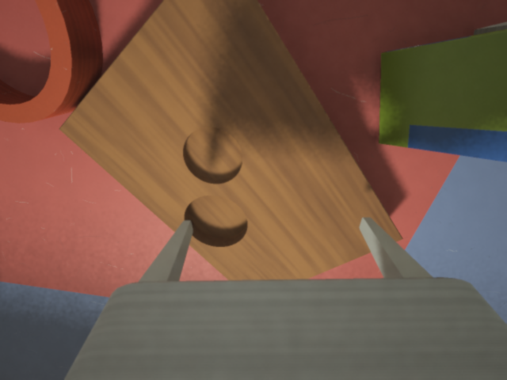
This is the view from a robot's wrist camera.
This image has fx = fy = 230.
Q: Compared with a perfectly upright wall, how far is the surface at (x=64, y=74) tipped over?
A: Roughly 90°.
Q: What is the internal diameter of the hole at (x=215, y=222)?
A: Roughly 4 cm.
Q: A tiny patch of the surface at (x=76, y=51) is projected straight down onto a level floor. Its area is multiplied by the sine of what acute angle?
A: Roughly 0°.
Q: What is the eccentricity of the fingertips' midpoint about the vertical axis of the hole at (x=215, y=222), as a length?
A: Roughly 4 cm.
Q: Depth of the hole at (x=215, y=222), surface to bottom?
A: Roughly 1 cm.
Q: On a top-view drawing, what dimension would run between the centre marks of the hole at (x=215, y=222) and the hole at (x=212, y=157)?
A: Roughly 5 cm.
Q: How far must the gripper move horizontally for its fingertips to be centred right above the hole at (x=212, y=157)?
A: Roughly 5 cm.
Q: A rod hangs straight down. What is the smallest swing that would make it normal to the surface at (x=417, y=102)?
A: Roughly 53°.
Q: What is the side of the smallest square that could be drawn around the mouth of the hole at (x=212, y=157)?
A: Roughly 4 cm.
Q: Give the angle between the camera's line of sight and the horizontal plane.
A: Roughly 60°.
